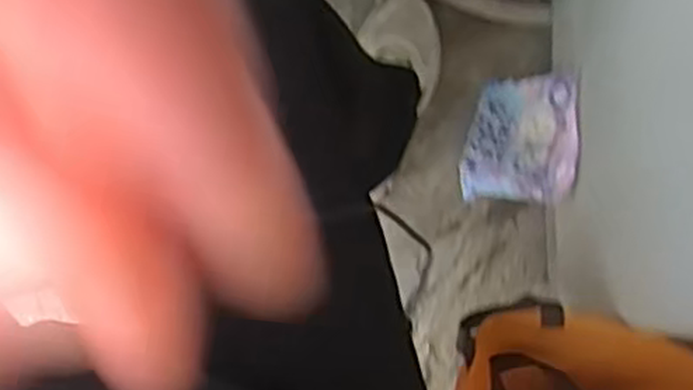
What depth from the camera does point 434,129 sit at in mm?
1075

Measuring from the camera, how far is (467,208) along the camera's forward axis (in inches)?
41.92

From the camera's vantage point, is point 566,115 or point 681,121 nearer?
point 681,121

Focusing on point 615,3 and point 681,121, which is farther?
point 615,3

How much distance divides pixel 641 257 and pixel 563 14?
0.329 m

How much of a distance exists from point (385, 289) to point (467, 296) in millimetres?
528

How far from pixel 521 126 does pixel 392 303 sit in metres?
0.496

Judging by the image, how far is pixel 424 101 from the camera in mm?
1042

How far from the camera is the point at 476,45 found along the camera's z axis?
1075 millimetres

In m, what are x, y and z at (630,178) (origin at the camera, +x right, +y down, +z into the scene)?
(0.280, -0.015, 0.816)

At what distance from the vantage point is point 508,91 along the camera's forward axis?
1.047 metres

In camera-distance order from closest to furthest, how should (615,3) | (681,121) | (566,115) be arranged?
1. (681,121)
2. (615,3)
3. (566,115)

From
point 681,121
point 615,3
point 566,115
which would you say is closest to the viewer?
point 681,121

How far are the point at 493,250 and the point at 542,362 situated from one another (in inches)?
9.13

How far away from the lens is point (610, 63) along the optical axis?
2.797ft

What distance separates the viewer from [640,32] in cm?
79.2

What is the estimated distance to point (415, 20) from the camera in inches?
40.67

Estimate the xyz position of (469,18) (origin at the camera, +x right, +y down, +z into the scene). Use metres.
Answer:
(0.158, -0.221, 1.080)

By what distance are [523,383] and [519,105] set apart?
0.334 metres

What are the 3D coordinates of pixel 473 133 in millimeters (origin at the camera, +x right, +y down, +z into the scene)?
(160, -74, 1046)

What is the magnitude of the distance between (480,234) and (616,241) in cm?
24.0

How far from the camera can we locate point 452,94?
42.36 inches
